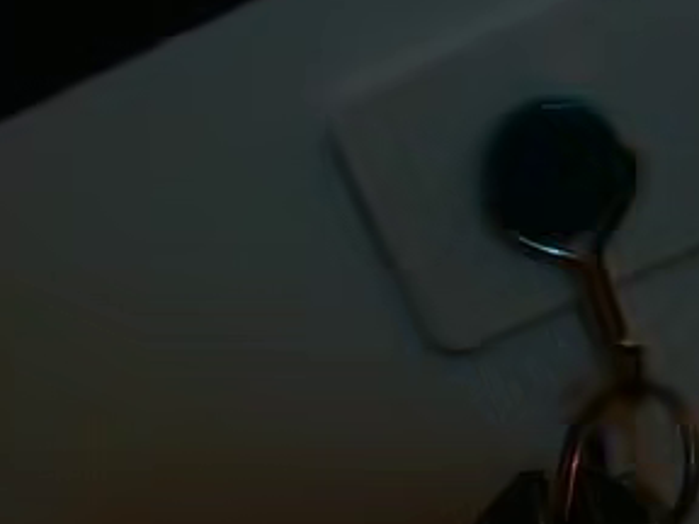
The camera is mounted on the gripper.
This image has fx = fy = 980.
Operator: How far into the scene is the spot at pixel (321, 316), counting from the camera? Tell me briefly.
Robot: Roughly 12.5 centimeters.
Operator: How far into the scene is the spot at pixel (353, 321), counting from the camera? Tell me briefly.
Robot: Roughly 12.5 centimeters.
Operator: How far into the scene is the spot at pixel (595, 120), counting from the camera? Tell me briefly.
Robot: Roughly 11.9 centimeters.
Operator: How far into the scene is the spot at pixel (341, 226), counting from the camera? Tell me briefly.
Robot: Roughly 12.5 centimeters.
Operator: How far into the scene is the spot at pixel (367, 396), counting from the camera? Tell me briefly.
Robot: Roughly 12.4 centimeters.
Operator: How far into the scene is the spot at pixel (40, 268), counting from the camera? Tell me briefly.
Robot: Roughly 13.0 centimeters.
